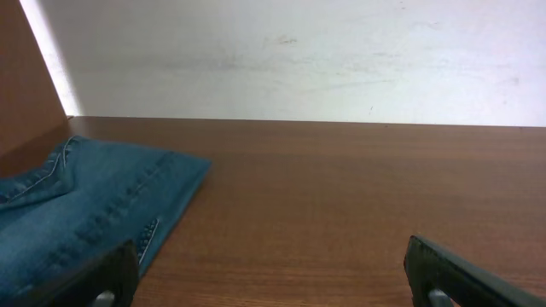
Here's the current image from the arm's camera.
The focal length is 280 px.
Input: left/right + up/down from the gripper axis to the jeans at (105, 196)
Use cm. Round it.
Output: 20 centimeters left, 11 centimeters down.
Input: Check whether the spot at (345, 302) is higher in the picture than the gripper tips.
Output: No.
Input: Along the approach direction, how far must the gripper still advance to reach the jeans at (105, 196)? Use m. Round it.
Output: Around 0.20 meters.
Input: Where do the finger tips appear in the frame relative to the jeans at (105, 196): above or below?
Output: Below.
